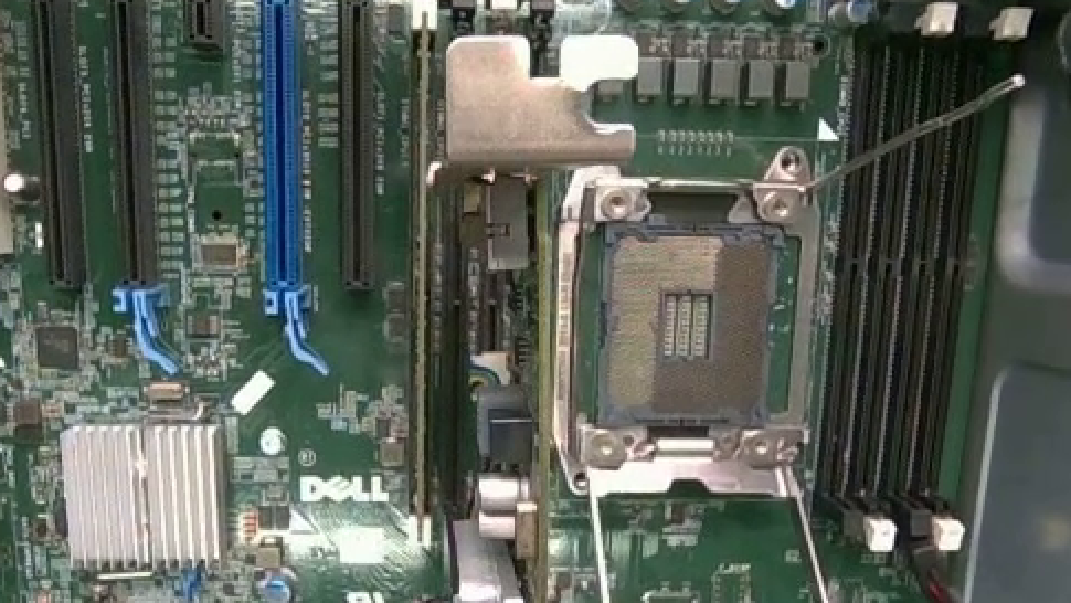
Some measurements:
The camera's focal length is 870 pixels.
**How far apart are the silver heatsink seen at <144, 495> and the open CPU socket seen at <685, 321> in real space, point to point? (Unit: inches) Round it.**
7in

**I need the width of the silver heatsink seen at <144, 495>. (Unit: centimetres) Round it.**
5cm

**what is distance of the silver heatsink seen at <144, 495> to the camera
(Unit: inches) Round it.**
10in

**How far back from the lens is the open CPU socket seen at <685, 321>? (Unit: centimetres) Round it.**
25cm

